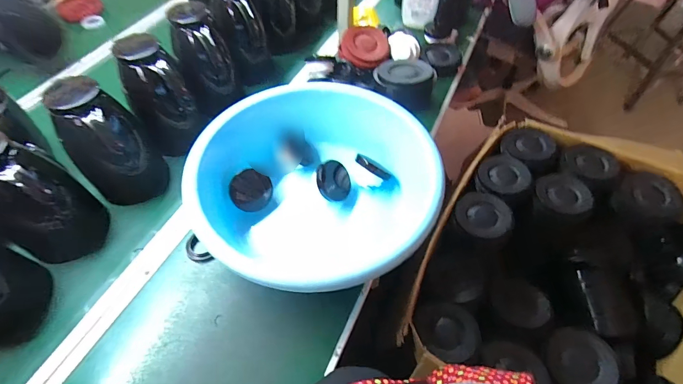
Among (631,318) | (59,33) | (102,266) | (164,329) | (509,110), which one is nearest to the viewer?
(164,329)

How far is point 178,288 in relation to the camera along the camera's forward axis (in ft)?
1.81

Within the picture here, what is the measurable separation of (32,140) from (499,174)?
89.8 centimetres

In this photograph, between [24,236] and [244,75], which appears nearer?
[24,236]

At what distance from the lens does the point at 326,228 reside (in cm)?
62.3

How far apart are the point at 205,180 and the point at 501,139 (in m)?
0.68

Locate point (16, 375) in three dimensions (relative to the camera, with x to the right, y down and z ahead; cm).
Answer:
(-48.0, 27.1, 51.1)

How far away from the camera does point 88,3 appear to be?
1.00 m

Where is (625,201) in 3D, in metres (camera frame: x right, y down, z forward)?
(0.617, 0.020, 0.753)

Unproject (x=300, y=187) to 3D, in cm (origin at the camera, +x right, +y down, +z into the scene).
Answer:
(-7.9, -0.8, 66.7)

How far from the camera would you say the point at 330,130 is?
26.53 inches

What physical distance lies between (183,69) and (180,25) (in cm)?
7.7

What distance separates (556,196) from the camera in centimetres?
74.6

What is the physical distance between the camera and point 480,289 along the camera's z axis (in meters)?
0.66

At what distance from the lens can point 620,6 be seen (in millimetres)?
1891

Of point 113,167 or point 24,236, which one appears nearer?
point 24,236

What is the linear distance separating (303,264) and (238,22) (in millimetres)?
536

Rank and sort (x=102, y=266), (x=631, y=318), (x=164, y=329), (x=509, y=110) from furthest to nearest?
(x=509, y=110)
(x=631, y=318)
(x=102, y=266)
(x=164, y=329)

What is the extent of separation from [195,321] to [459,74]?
80.9 cm

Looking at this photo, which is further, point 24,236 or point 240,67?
point 240,67

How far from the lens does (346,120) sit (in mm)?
667

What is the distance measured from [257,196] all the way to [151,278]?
21.7 centimetres

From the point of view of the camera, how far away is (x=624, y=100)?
6.654 ft
